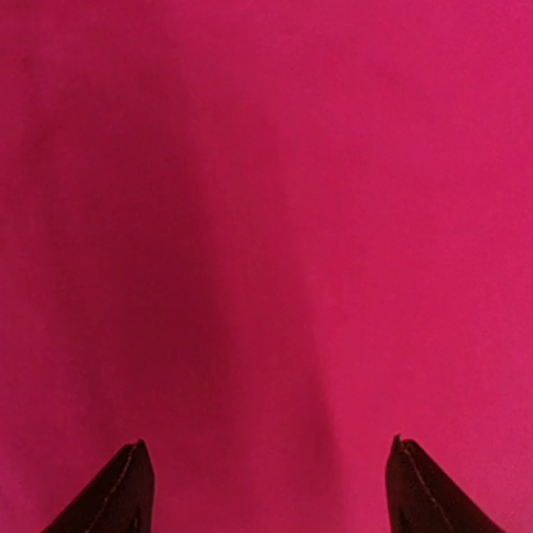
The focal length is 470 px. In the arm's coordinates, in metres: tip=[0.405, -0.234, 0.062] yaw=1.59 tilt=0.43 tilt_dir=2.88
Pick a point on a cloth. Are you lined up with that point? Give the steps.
Cloth: at (271, 177)
Spot straight below the gripper: (250, 384)
Offset right in the picture ≈ 0.008 m
Offset up in the picture ≈ 0.066 m
Picture right, in the arm's axes = (cos(yaw), sin(yaw)) = (cos(1.59), sin(1.59)) = (-0.019, 1.000)
Picture up, in the arm's axes = (-sin(yaw), cos(yaw)) = (-1.000, -0.019)
Move = offset right × picture right + offset up × picture up = 0.008 × (-0.019, 1.000) + 0.066 × (-1.000, -0.019) = (-0.066, 0.007) m
Goal = tip + move = (0.405, -0.234) + (-0.066, 0.007) = (0.339, -0.227) m
Distance to move = √((-0.066)² + 0.007²) = 0.066 m
Lined up (within 0.02 m)? 0.066 ≥ 0.02, so no
